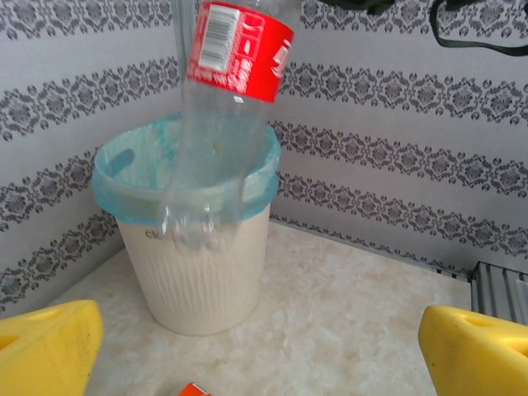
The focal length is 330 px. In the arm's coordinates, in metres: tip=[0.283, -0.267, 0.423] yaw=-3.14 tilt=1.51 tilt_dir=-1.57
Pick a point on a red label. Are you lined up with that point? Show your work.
Red label: pixel (241, 45)
Spot straight below the gripper: below the picture
Gap right in the picture ≈ -0.013 m
Gap up in the picture ≈ 0.147 m
Picture right, in the arm's axes = (cos(yaw), sin(yaw)) = (cos(-3.14), sin(-3.14)) = (-1.000, -0.002)
Picture up, in the arm's axes = (-sin(yaw), cos(yaw)) = (0.002, -1.000)
Move = gap right × picture right + gap up × picture up = -0.013 × (-1.000, -0.002) + 0.147 × (0.002, -1.000) = (0.013, -0.147) m
New position = tip + move = (0.283, -0.267) + (0.013, -0.147) = (0.296, -0.414) m
Distance to move = √(0.013² + (-0.147)²) = 0.148 m
Lined up (within 0.02 m)? 0.148 ≥ 0.02, so no
